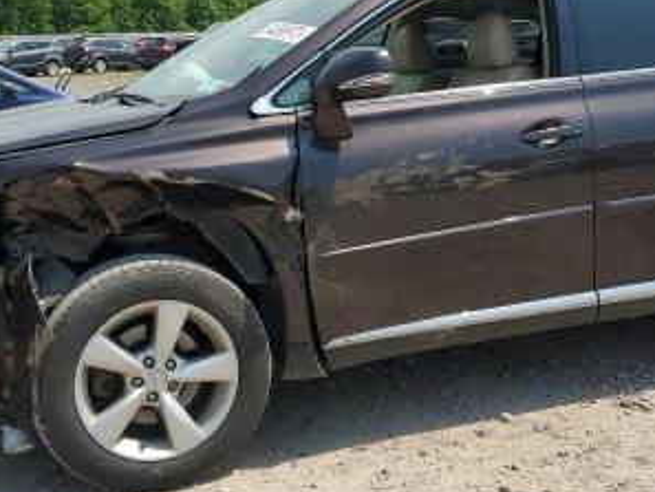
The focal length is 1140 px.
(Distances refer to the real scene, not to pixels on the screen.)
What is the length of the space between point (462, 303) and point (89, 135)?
58.7 inches

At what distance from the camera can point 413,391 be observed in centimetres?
485

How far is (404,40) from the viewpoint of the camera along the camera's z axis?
5.02 meters

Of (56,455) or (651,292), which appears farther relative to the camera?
(651,292)

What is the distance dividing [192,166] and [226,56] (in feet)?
2.81

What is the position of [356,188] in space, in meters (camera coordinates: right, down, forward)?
(0.10, -0.21, 4.10)

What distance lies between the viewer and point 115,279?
381cm

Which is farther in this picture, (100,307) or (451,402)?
(451,402)

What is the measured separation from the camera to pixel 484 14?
186 inches

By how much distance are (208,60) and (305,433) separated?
158cm

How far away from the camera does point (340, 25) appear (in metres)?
4.31

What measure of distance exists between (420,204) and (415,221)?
67 mm

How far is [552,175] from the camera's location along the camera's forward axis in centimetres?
435

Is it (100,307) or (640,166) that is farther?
(640,166)

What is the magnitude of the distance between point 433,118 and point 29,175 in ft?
4.82

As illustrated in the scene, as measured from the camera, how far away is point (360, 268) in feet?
13.5

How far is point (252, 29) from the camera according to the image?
15.7 ft

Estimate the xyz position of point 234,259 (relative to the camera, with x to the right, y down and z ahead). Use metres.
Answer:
(-0.32, 0.05, 4.02)

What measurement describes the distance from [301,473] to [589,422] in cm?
118

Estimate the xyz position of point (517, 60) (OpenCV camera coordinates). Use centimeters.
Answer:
(77, -75, 462)

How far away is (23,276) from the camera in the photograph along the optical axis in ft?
12.4
